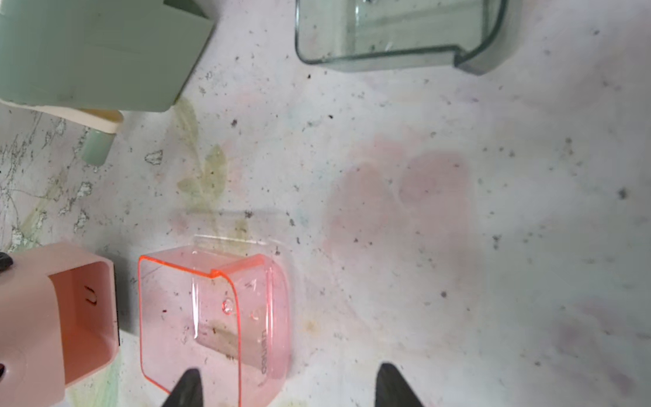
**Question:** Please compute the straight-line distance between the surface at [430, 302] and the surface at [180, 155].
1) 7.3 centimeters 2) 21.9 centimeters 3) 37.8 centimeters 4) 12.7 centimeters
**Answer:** 4

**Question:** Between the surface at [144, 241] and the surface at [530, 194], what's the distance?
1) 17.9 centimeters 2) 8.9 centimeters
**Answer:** 1

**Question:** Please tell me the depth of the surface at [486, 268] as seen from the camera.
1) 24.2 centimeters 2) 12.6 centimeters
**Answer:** 2

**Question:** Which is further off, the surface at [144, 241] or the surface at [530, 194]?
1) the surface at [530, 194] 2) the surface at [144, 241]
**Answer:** 2

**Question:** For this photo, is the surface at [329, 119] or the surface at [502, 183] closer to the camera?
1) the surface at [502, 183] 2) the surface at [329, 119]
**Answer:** 1

